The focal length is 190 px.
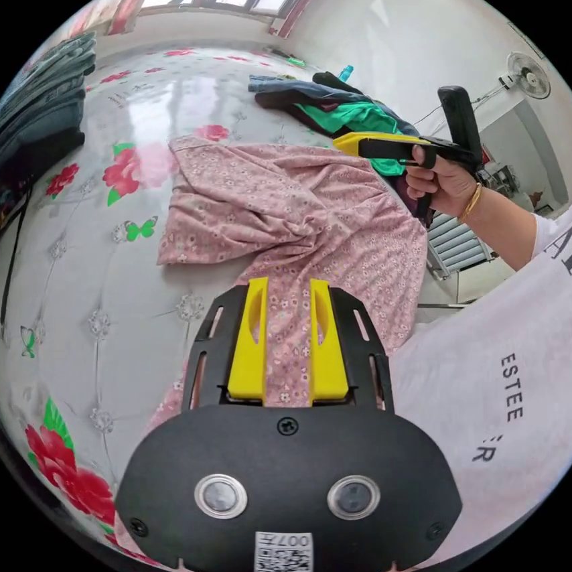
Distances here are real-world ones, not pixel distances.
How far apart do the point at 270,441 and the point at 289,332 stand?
0.560 ft

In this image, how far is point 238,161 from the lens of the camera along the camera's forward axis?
0.301 m

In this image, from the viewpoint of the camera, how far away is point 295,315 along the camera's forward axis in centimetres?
22.1

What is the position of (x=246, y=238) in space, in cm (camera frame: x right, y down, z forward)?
(-4.9, -5.9, 22.6)

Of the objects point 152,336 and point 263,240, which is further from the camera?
point 263,240

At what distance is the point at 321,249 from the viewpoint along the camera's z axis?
26.9cm

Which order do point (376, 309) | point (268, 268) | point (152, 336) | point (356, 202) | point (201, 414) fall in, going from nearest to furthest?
point (201, 414) → point (152, 336) → point (268, 268) → point (376, 309) → point (356, 202)

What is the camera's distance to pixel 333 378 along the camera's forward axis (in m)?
0.066

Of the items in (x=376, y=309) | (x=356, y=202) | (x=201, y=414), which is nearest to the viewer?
(x=201, y=414)

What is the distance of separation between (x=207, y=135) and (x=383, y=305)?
17.85 inches

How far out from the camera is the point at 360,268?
0.290 metres

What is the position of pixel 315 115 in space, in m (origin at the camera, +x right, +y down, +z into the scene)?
(0.084, -0.497, 0.409)

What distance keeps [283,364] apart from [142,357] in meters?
0.155

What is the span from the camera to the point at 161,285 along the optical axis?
186 mm

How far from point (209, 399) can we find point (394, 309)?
1.039ft

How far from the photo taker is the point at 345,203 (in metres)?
0.339

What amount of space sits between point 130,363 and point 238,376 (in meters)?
0.168

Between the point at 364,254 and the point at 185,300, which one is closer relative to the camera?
the point at 185,300

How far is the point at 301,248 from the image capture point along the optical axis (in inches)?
9.89

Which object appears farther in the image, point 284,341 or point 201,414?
point 284,341

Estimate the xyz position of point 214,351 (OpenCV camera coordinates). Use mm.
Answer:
(-30, 28, 74)

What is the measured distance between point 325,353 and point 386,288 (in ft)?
0.905

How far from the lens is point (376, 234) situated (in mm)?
343
